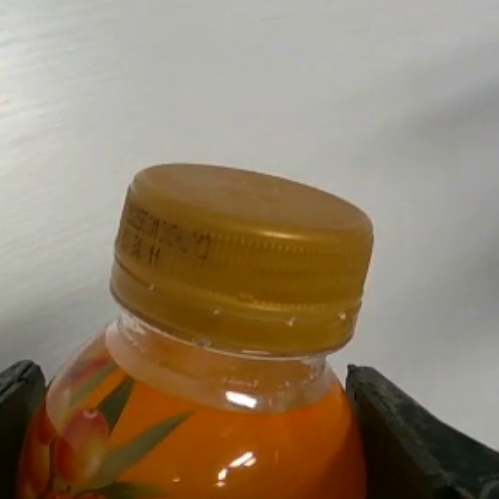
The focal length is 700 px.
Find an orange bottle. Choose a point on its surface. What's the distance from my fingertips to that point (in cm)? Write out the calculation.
Where the fingertips would meet: pixel (194, 381), depth ≈ 14.9 cm
Orange bottle: pixel (191, 480), depth ≈ 9.8 cm
Ahead = object depth - fingertip depth = 9.8 - 14.9 = -5.1 cm
Right of the fingertips ≈ 0.1 cm
Down from the fingertips ≈ 0.8 cm
Total distance = sqrt(ahead^2 + right^2 + down^2) = sqrt((-5.1)^2 + 0.1^2 + 0.8^2) = 5.2 cm
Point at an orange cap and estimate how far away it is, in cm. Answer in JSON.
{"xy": [235, 260], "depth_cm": 9.5}
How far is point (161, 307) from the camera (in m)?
0.099
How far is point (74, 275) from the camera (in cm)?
27.6
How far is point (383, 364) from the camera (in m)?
0.352
